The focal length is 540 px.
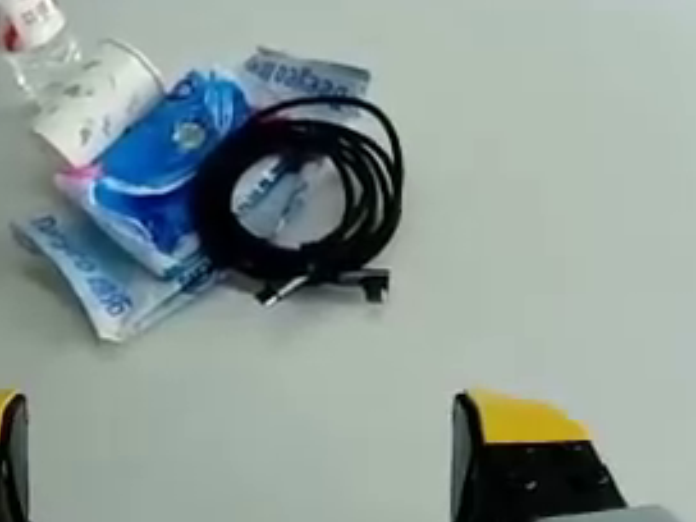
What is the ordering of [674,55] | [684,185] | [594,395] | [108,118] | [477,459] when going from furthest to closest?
[674,55]
[108,118]
[684,185]
[594,395]
[477,459]

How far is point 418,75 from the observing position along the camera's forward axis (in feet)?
1.129

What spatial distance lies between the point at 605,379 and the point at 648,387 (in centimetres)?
2.1

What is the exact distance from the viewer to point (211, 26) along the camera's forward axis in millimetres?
428

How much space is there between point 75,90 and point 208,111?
3.49 inches

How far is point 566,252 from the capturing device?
248mm

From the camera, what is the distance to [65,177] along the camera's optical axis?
268 millimetres

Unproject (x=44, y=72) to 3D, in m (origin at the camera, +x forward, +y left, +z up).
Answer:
(0.355, 0.235, 0.144)

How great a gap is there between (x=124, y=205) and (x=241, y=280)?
0.074 meters

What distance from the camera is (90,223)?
0.911 ft

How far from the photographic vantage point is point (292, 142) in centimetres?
29.2

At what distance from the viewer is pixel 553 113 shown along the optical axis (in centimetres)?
30.4

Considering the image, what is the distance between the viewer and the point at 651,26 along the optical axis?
34.5cm

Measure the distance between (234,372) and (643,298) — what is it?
189mm

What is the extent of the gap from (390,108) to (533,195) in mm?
110

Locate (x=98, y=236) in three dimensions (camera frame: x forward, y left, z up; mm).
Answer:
(272, 135, 10)

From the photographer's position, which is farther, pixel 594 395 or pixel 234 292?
pixel 234 292

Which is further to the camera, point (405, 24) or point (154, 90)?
point (405, 24)

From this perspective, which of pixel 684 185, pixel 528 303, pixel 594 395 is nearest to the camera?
pixel 594 395

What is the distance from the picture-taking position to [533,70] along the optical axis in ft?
1.089

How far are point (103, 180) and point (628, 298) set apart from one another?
0.855 ft

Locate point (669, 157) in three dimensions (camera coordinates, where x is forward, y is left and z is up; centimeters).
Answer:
(27.1, -19.0, 4.8)

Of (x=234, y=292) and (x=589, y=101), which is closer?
(x=234, y=292)
